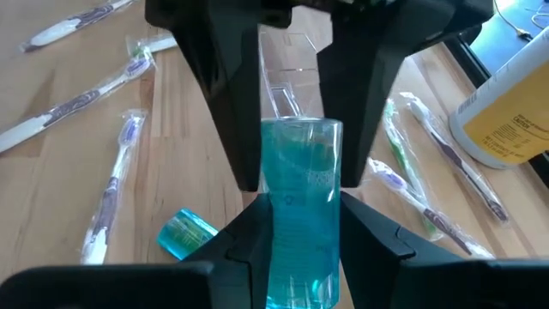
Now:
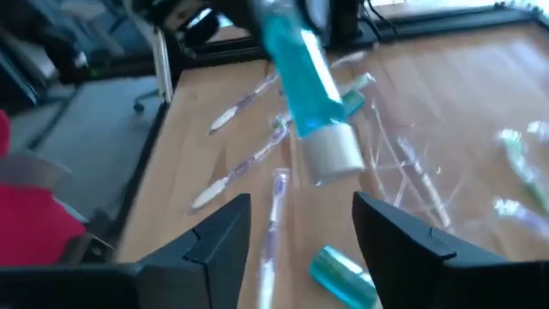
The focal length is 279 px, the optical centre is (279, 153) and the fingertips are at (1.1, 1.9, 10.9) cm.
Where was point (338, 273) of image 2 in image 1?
[194, 241]
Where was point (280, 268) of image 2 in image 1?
[119, 239]
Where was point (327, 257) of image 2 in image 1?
[183, 223]
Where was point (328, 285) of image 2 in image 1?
[179, 256]
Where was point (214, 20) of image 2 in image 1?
out of view
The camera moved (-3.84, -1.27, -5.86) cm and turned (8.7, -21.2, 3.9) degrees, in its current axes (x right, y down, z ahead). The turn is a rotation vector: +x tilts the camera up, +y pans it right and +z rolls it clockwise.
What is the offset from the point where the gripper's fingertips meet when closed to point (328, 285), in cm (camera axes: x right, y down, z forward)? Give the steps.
In image 1: (179, 256)
Lens distortion: small
Without the rotation = (179, 256) rotated by (-8.7, 21.2, -3.9) degrees = (292, 303)
Shift in x = 292 − 328 = -36 px
Pixels from centre = 292 − 279 = 13 px
Depth = (focal length × move right − pixels from centre × move ahead) ÷ shift = (279 × (-3.84) − 13 × (-5.86)) ÷ (-36) = (-1071.36 − (-76.18)) ÷ (-36) = -995.18 ÷ (-36) = 27.6 cm
Right of the camera = (x − centre x) × depth ÷ focal length = (328 − 279) × 27.6 ÷ 279 = 4.8 cm
Down from the camera = (y − centre y) × depth ÷ focal length = (285 − 153) × 27.6 ÷ 279 = 13.1 cm
Offset = (right, down, depth) − fingertips = (4.8, 13.1, 27.6) − (1.1, 1.9, 10.9) = (3.7, 11.2, 16.7) cm
Between the fingers? no
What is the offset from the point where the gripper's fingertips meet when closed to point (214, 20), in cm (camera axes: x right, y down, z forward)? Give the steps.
In image 1: out of view, so can't triangulate
Depth by eye ≈ 21.1 cm
Right of the camera ≈ -5.0 cm
Down from the camera ≈ -10.2 cm
Offset = (right, down, depth) − fingertips = (-5.0, -10.2, 21.1) − (1.1, 1.9, 10.9) = (-6.1, -12.1, 10.2) cm
Between the fingers? no
